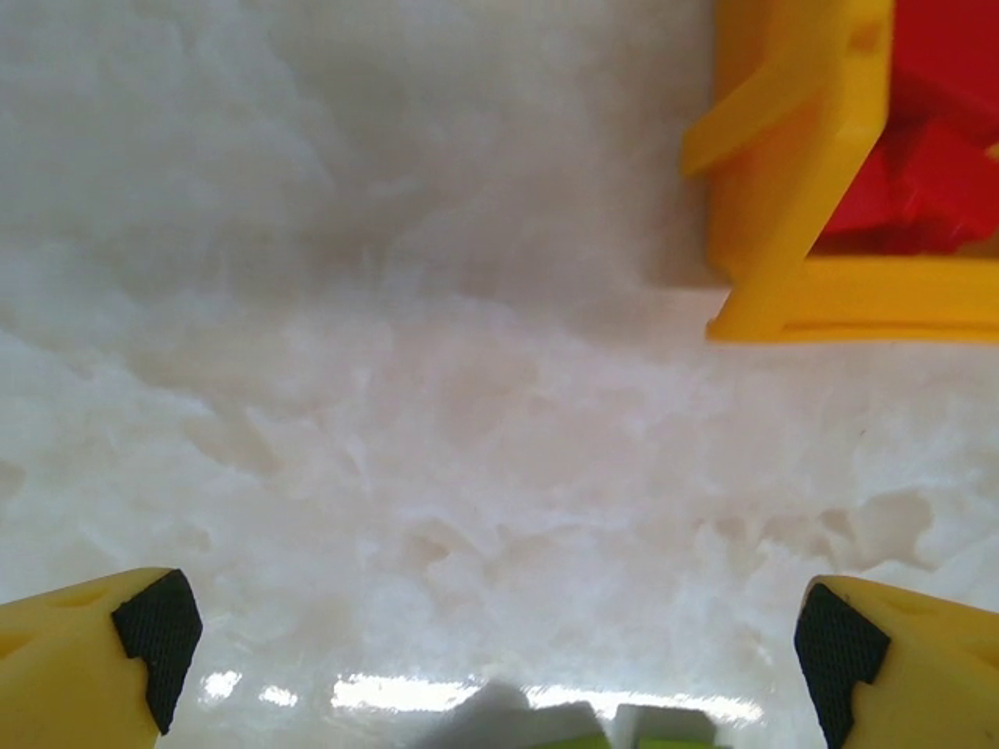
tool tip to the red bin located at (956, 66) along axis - 9 centimetres
